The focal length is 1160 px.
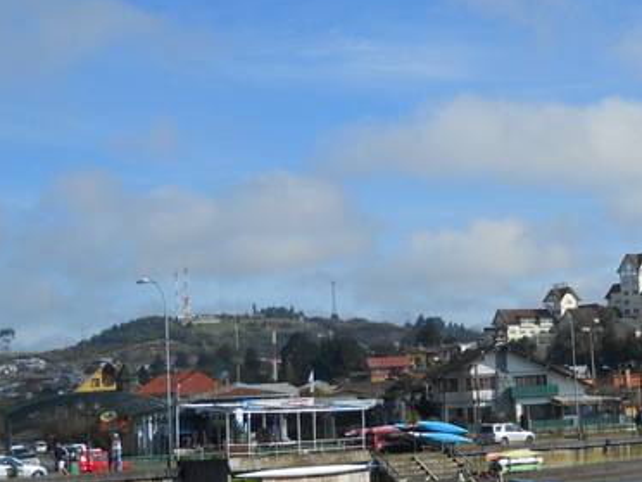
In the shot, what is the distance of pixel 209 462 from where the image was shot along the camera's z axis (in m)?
58.3

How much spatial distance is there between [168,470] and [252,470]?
421 centimetres

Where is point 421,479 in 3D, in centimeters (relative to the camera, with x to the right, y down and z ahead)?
(575, 1359, 6543)

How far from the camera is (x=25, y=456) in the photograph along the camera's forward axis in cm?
7003

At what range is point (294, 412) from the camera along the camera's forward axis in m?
71.8

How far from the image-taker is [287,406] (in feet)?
232

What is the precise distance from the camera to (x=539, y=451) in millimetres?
74324

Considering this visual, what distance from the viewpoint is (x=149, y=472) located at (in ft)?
190

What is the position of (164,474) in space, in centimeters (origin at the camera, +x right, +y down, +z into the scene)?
(-774, 1165, 5836)

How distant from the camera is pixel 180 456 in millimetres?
63051

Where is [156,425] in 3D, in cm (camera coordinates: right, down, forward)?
(-1056, 1195, 7566)

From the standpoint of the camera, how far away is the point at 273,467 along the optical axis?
6082cm

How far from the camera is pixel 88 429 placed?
255ft
